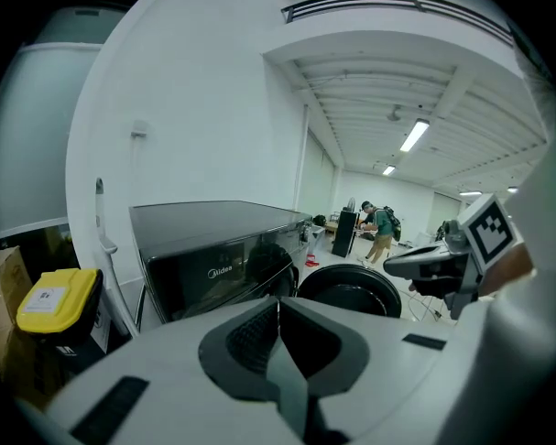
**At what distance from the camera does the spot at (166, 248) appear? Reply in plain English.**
From where the picture was taken, the spot at (166, 248) is about 156 mm away.

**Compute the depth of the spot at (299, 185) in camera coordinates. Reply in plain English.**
In camera coordinates, the spot at (299, 185) has a depth of 2221 mm.

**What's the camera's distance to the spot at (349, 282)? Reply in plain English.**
In this image, the depth of the spot at (349, 282) is roughly 469 mm.

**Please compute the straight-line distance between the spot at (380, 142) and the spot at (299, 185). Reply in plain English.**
The Euclidean distance from the spot at (380, 142) to the spot at (299, 185) measures 2786 mm.

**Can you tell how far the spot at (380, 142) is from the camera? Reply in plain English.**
Seen from the camera, the spot at (380, 142) lies at a depth of 2844 mm.

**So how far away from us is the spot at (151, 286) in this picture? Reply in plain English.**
From the viewpoint of this photo, the spot at (151, 286) is 130 mm away.

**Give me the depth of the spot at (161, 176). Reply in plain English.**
The camera sees the spot at (161, 176) at a depth of 647 mm.

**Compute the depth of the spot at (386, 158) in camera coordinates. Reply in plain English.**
From the lens, the spot at (386, 158) is about 3716 mm away.

